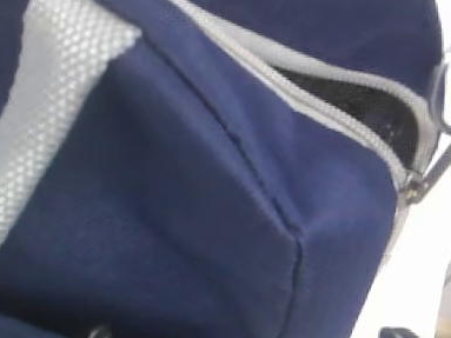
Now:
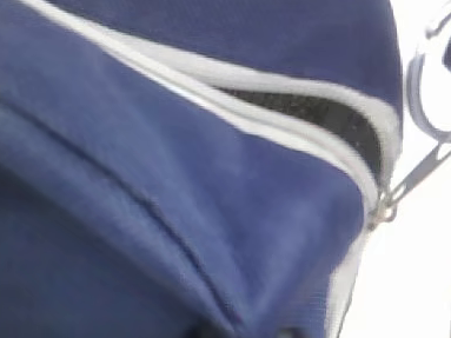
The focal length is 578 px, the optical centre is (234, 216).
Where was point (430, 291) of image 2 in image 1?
[421, 295]
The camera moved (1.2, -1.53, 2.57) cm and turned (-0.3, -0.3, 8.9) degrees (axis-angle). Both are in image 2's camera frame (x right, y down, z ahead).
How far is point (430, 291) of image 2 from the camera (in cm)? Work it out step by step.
Match in image 1: (421, 295)
Lens distortion: small
Without the rotation = (421, 295) rotated by (0.3, 0.3, -8.9) degrees = (434, 262)
Disparity in y = 262 - 291 = -29 px
Pixels from centre = 262 - 216 = 46 px
Depth = (focal length × move down - pixels from centre × move ahead) / disparity = (578 × (-1.53) - 46 × 2.57) / (-29) = (-884.34 - 118.22) / (-29) = -1002.56 / (-29) = 34.6 cm
